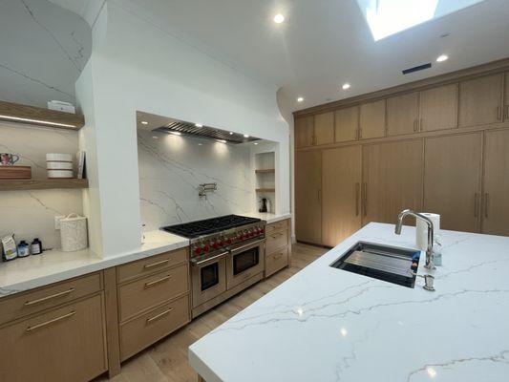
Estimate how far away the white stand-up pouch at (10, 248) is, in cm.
139.4
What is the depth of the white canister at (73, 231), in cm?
159.8
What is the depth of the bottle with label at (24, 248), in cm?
147.2
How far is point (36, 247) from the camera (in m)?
1.526
